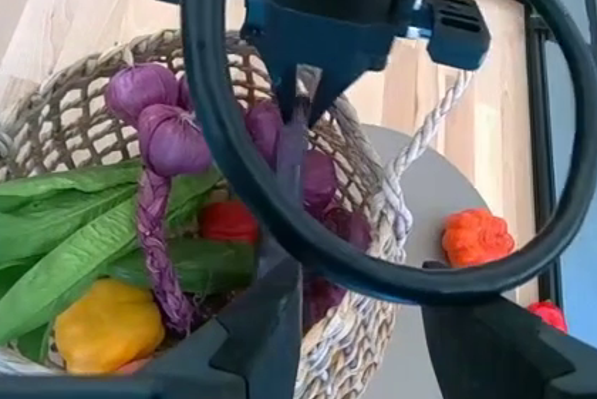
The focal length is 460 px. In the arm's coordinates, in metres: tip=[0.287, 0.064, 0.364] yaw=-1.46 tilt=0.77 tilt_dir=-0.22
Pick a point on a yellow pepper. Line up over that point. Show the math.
Yellow pepper: at (110, 323)
Going straight down, the gripper lands at: (204, 351)
Gap right in the picture ≈ -0.080 m
Gap up in the picture ≈ 0.015 m
Picture right, in the arm's axes = (cos(yaw), sin(yaw)) = (cos(-1.46), sin(-1.46)) = (0.111, -0.994)
Picture up, in the arm's axes = (-sin(yaw), cos(yaw)) = (0.994, 0.111)
Move = gap right × picture right + gap up × picture up = -0.080 × (0.111, -0.994) + 0.015 × (0.994, 0.111) = (0.006, 0.081) m
Goal = tip + move = (0.287, 0.064) + (0.006, 0.081) = (0.293, 0.145) m
Distance to move = √(0.006² + 0.081²) = 0.081 m
Already lined up (within 0.02 m)? 0.081 ≥ 0.02, so no
